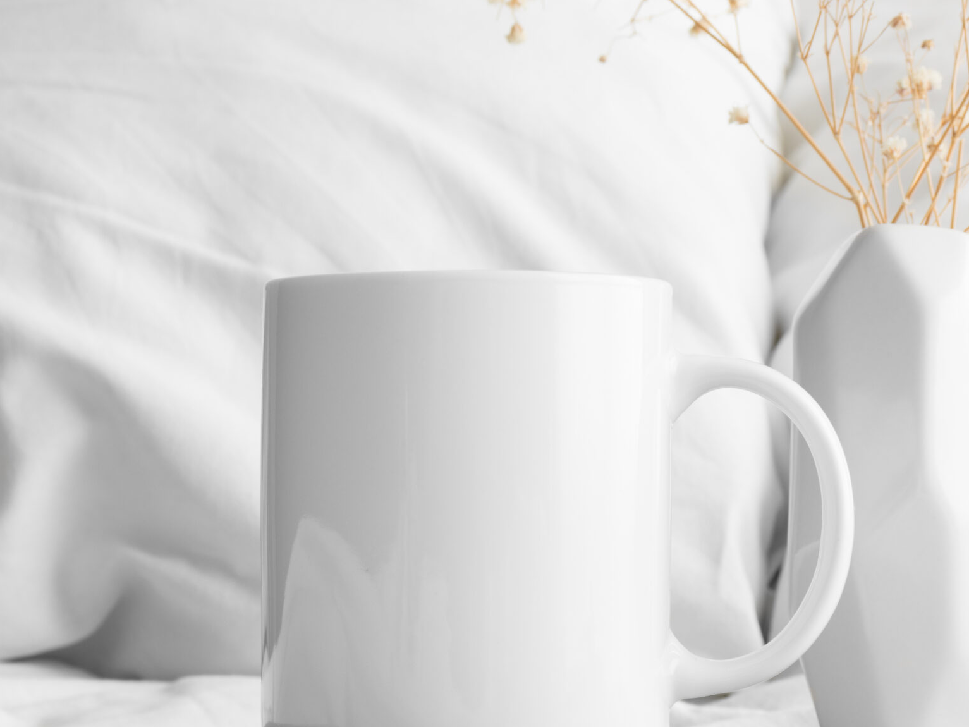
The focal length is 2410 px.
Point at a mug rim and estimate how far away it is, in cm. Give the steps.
Location: (469, 276)
Edges: (265, 283), (670, 286)
Size in pixels = √((670 − 265)² + (286 − 283)²) = 405 px
True size ≈ 7.7 cm
Depth = focal length × true size ÷ size in pixels = 2410 × 7.7 ÷ 405 = 45.8 cm
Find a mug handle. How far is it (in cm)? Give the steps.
Location: (832, 524)
Edges: (770, 368), (770, 676)
Size in pixels = 676 − 368 = 308 px
True size ≈ 6.3 cm
Depth = focal length × true size ÷ size in pixels = 2410 × 6.3 ÷ 308 = 49.3 cm
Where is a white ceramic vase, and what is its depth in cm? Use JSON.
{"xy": [924, 493], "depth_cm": 53.7}
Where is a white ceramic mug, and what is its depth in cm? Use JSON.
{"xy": [492, 529], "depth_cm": 46.0}
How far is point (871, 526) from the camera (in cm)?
53.9
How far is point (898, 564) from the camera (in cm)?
53.8
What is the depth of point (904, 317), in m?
0.54
